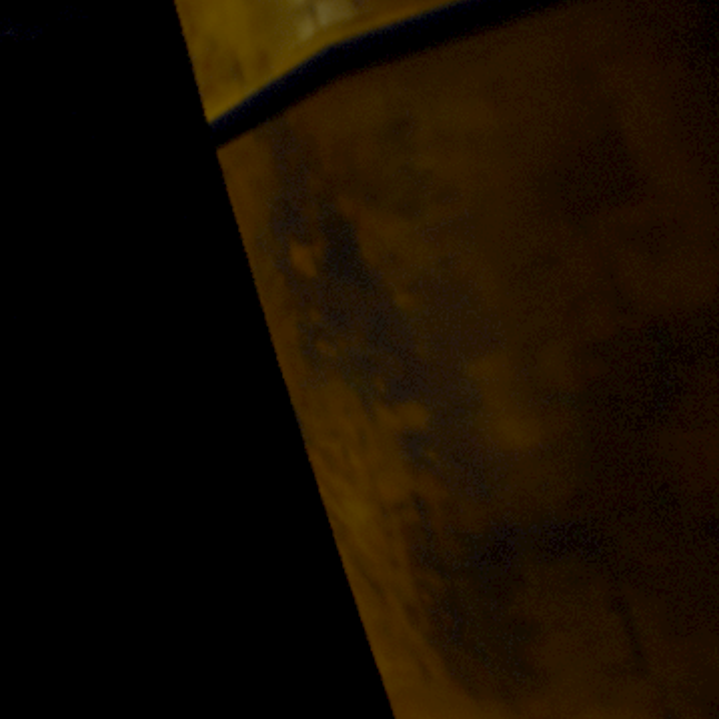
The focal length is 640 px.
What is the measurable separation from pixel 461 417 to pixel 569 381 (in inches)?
2.4

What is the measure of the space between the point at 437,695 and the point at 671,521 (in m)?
0.21

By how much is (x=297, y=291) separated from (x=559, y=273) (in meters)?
0.17

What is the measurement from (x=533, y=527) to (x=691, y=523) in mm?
79

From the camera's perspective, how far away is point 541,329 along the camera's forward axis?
346 mm

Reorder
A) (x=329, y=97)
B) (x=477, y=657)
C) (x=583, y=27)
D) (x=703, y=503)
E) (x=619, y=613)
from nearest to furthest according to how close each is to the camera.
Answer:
(x=583, y=27) → (x=329, y=97) → (x=703, y=503) → (x=619, y=613) → (x=477, y=657)

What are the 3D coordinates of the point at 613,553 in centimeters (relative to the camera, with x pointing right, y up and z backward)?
(13, -10, -37)

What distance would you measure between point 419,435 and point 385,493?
0.07 meters

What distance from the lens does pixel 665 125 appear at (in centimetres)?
31

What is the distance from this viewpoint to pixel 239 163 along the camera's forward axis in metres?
0.42

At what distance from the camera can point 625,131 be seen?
0.31m

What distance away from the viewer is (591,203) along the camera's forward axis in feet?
1.07

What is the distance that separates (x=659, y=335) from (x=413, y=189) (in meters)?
0.15

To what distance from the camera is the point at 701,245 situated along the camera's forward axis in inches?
12.8

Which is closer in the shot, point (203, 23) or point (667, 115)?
point (667, 115)

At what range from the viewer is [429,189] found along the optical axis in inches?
13.2

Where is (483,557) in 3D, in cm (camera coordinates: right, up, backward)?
(7, -11, -39)

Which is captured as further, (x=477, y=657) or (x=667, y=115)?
(x=477, y=657)

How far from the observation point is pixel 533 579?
385 millimetres

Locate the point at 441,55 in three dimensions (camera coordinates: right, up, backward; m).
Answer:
(0.04, 0.16, -0.31)

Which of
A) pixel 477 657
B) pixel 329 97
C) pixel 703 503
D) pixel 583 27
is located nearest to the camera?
pixel 583 27

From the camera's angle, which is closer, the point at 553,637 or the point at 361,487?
the point at 553,637

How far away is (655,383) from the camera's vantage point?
35 centimetres
